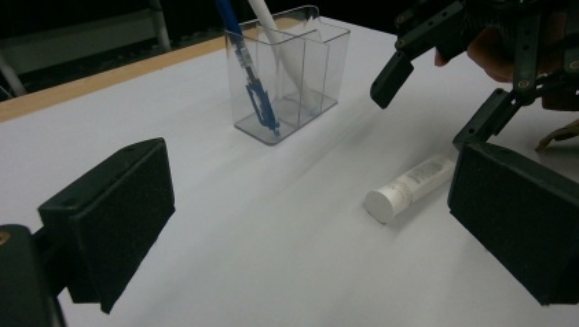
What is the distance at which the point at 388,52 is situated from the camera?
0.51 metres

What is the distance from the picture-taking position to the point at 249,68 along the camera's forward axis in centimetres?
26.4

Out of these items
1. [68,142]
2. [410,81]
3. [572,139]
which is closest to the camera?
[68,142]

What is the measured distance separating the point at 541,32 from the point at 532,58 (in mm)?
19

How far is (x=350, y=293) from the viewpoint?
7.45 inches

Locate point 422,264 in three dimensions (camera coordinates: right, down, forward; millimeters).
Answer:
(92, 70, 206)

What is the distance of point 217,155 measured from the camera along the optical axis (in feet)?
0.95

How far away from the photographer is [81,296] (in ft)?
0.20

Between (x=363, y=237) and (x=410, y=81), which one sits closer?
(x=363, y=237)

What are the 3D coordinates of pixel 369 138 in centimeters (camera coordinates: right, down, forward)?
(8.5, -2.7, 31.9)

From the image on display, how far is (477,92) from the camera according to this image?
0.41 metres

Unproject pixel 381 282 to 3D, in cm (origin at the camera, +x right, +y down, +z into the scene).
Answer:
(6.1, 7.8, 19.6)

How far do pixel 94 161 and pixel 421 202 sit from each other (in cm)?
29.8

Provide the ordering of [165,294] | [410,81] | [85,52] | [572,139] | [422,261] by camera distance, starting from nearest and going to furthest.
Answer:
[165,294], [422,261], [572,139], [410,81], [85,52]

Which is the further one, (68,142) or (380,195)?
(68,142)

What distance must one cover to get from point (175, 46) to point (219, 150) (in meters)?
2.32

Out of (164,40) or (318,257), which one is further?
(164,40)

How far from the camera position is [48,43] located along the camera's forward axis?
1352 mm

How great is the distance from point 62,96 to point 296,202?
37.0cm

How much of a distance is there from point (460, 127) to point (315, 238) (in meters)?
0.23

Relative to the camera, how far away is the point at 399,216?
238 mm

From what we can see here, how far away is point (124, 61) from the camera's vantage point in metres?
1.99

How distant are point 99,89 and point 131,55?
75.63 inches
